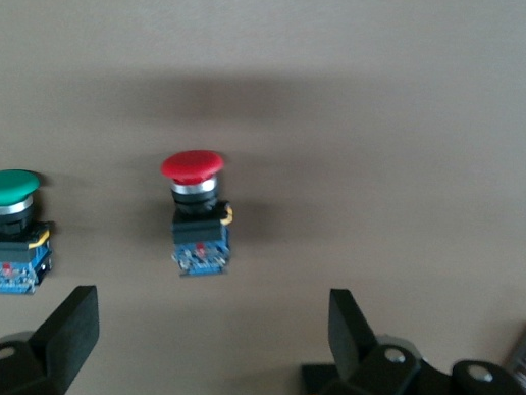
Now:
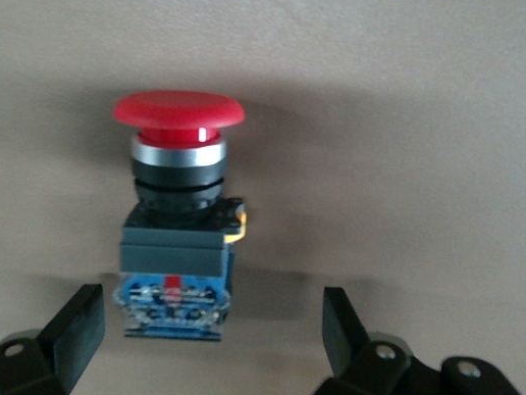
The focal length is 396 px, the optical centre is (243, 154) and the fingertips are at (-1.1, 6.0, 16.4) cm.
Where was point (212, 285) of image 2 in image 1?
[219, 245]
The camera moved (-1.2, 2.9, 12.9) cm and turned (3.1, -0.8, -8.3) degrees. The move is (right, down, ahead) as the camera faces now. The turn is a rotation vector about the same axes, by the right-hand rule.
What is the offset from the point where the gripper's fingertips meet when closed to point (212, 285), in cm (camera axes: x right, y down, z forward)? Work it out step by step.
Same point in image 1: (219, 245)
Lens distortion: small
Corrected for the turn = (219, 245) rotated by (-3.1, 0.8, 8.3) degrees = (210, 264)
Disparity in y = 264 - 285 = -21 px
Pixels from centre = 264 - 154 = 110 px
Depth = (focal length × move down - pixels from centre × move ahead) / disparity = (396 × 2.9 - 110 × 12.9) / (-21) = (1148.4 - 1419) / (-21) = -270.6 / (-21) = 12.9 cm
Right of the camera = (x - centre x) × depth / focal length = (212 - 243) × 12.9 / 396 = -1.0 cm
Down from the camera = (y - centre y) × depth / focal length = (285 - 154) × 12.9 / 396 = 4.3 cm
Offset = (right, down, depth) - fingertips = (-1.0, 4.3, 12.9) - (-1.1, 6.0, 16.4) = (0.1, -1.7, -3.5) cm
Between the fingers? no
